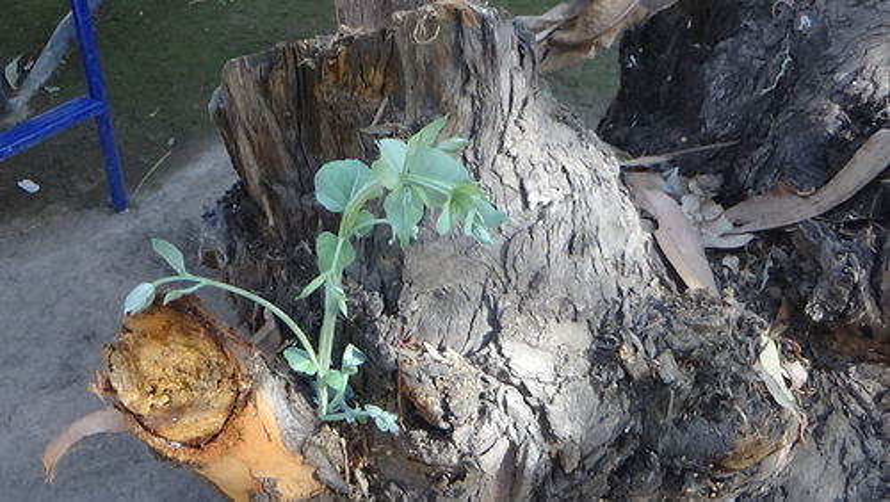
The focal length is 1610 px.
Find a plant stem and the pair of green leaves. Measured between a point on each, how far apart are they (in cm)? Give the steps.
Plant stem: at (253, 299), depth ≈ 149.2 cm
Pair of green leaves: at (312, 369), depth ≈ 146.3 cm
Offset across the image ≈ 8.4 cm
Depth offset = 149.2 - 146.3 = 2.9 cm
Straight-line distance = sqrt(offset across the image^2 + depth offset^2) = sqrt(8.4^2 + 2.9^2) = 8.9 cm
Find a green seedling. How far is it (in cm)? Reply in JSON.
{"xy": [335, 253], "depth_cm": 140.5}
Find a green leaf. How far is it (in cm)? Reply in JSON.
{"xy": [403, 212], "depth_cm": 136.2}
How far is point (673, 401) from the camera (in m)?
1.56
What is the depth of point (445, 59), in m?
1.58
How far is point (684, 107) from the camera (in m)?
2.03
